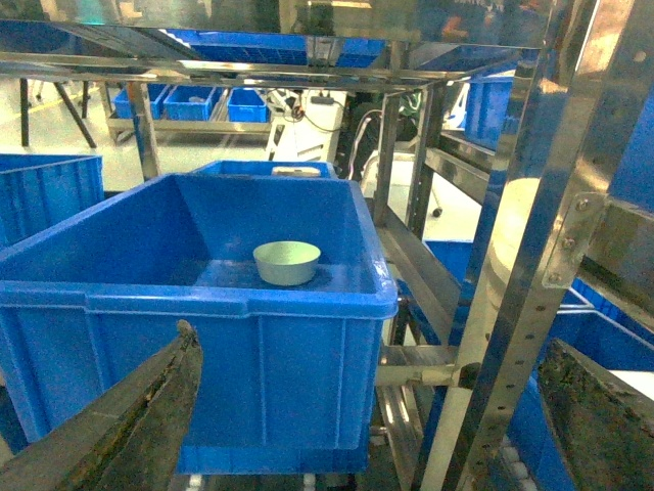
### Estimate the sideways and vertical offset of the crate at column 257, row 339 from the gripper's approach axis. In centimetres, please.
7.3 cm left; 15.2 cm down

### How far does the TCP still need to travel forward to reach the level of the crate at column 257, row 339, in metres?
0.170 m

